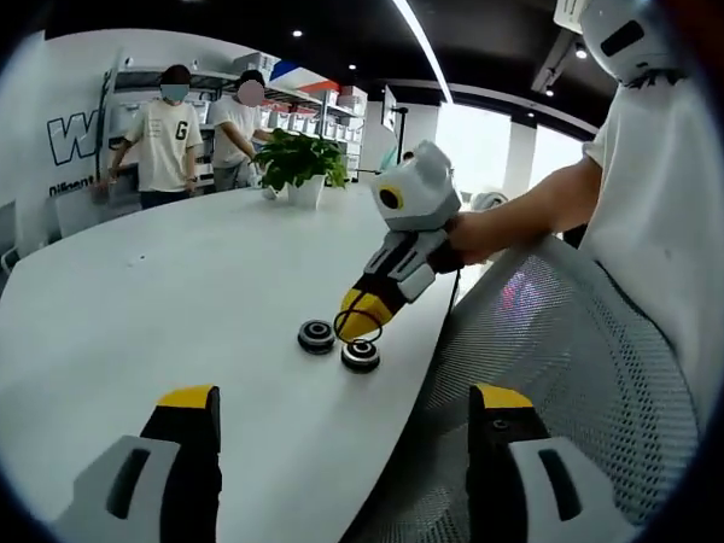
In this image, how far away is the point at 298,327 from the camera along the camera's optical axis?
0.314m

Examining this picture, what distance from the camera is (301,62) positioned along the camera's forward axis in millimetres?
3062

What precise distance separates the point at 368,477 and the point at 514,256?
1.055ft

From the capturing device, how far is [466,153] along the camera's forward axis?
16.029ft

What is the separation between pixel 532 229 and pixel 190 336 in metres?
0.457

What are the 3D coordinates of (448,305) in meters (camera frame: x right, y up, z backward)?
(0.145, -0.058, -0.410)

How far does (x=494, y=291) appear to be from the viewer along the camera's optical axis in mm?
325

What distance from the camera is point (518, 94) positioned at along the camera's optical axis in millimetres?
3281

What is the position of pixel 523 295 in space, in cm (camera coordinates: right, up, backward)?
(19.3, -2.8, -26.1)

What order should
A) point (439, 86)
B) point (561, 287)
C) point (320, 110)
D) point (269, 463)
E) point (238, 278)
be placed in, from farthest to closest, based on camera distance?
point (439, 86) → point (320, 110) → point (238, 278) → point (561, 287) → point (269, 463)

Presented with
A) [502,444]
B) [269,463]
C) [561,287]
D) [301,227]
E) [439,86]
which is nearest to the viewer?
[502,444]

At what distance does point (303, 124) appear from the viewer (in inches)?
122.75

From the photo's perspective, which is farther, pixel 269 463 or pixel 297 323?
pixel 297 323

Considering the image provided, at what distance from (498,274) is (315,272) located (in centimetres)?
31.3

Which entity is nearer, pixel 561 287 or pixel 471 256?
pixel 561 287

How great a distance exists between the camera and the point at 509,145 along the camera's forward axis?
445.5 centimetres

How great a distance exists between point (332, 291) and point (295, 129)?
3.352 m

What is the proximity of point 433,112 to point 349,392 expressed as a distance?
6.210m

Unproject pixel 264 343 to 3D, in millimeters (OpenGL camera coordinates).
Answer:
(-114, -85, -277)

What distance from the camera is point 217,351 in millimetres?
248

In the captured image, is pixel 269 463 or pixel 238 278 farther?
pixel 238 278

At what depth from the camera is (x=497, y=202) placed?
83.6cm

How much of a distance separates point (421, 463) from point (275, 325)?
0.776ft
